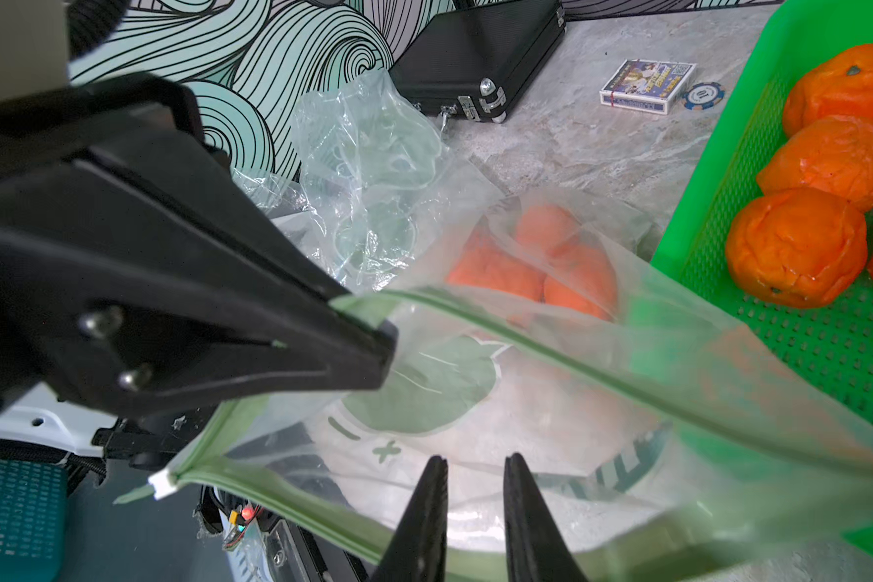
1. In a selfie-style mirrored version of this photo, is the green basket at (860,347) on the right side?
no
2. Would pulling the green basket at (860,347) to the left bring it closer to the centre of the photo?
yes
